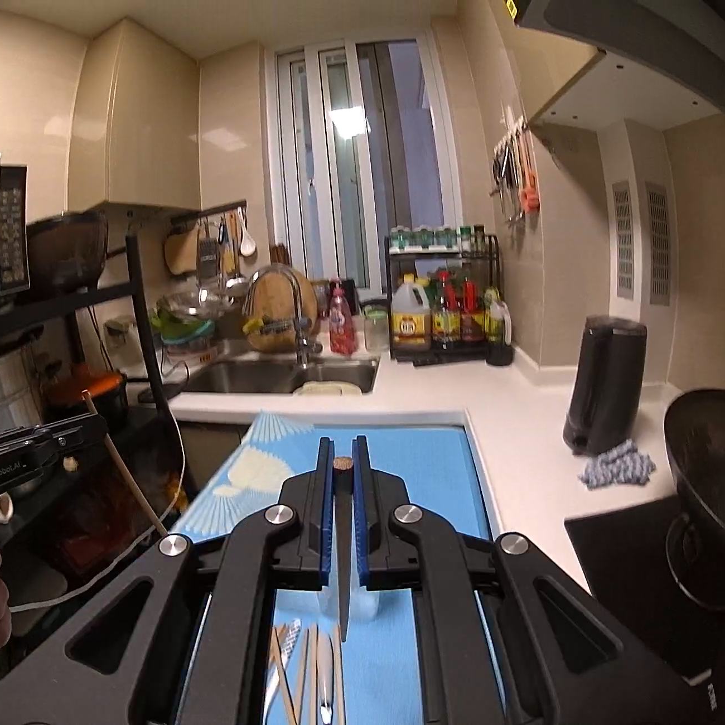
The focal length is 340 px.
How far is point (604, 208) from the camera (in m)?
0.628
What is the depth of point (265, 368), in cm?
131.4
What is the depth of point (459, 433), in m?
0.741
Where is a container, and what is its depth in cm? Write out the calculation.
Location: (411, 308)
Endpoints: (411, 274), (411, 351)
Size in pixels = 351 - 274 = 77 px
Actual size: about 26.2 cm
Distance from the camera = focal length * actual size / size in pixels = 340 * 26.2 / 77 = 115.7 cm
